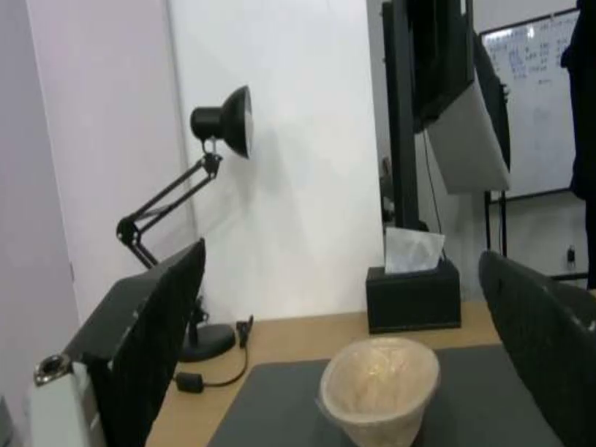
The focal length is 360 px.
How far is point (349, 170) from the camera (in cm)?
93.5
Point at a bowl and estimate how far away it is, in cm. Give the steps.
Position in the image: (379, 396)
Opposite edges: (323, 371), (424, 412)
Size in pixels = √((424 − 323)² + (412 − 371)²) = 109 px
Physical size ≈ 14.4 cm
Distance from the camera = focal length × physical size ÷ size in pixels = 360 × 14.4 ÷ 109 = 47.6 cm
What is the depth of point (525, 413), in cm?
48.5
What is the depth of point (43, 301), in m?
0.98
